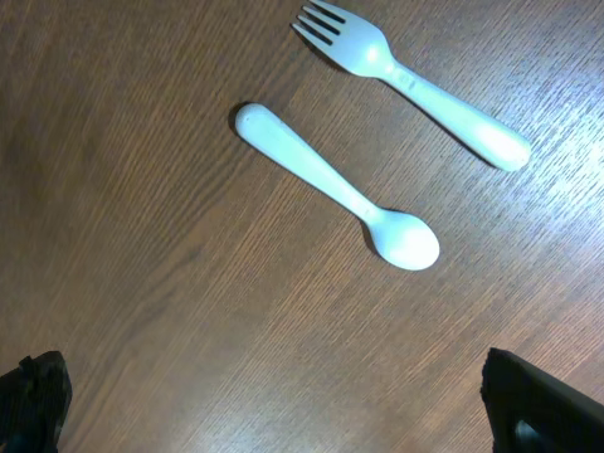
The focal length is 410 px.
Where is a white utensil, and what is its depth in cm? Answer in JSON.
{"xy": [404, 239], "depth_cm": 25.9}
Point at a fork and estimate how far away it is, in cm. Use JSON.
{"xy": [351, 42], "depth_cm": 21.7}
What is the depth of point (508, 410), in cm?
8.0
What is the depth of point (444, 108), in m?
0.234
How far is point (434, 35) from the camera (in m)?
0.226
